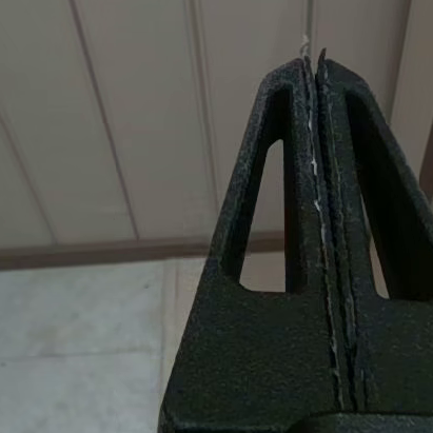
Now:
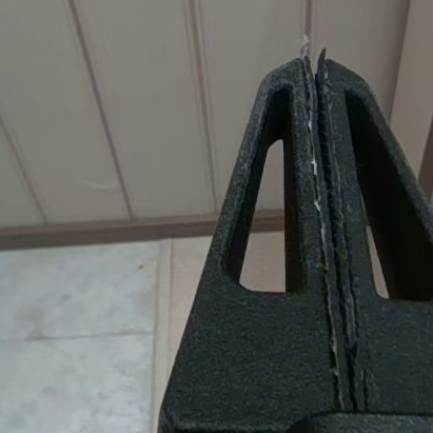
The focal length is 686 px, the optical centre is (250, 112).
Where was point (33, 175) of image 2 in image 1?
[44, 200]
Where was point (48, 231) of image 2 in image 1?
[58, 251]
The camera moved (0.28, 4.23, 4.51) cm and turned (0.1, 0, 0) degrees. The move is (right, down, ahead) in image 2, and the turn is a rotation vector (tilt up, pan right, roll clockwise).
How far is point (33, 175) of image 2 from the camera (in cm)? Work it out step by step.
Match in image 1: (44, 200)
Lens distortion: small
With the camera's turn undone = (44, 200) rotated by (-0.1, 0, 0) degrees = (44, 201)
Shift in y = 201 - 175 = 26 px
Pixels from centre = 201 - 112 = 89 px
Depth = (focal length * move down - pixels from centre * move ahead) / shift = (686 * 4.23 - 89 * 4.51) / 26 = (2901.78 - 401.39) / 26 = 2500.39 / 26 = 96.2 cm
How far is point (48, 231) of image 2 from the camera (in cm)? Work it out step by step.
Match in image 1: (58, 251)
Lens distortion: small
With the camera's turn undone = (58, 251) rotated by (-0.1, 0, 0) degrees = (58, 252)
Shift in y = 252 - 231 = 21 px
Pixels from centre = 252 - 112 = 140 px
Depth = (focal length * move down - pixels from centre * move ahead) / shift = (686 * 4.23 - 140 * 4.51) / 21 = (2901.78 - 631.4) / 21 = 2270.38 / 21 = 108.1 cm
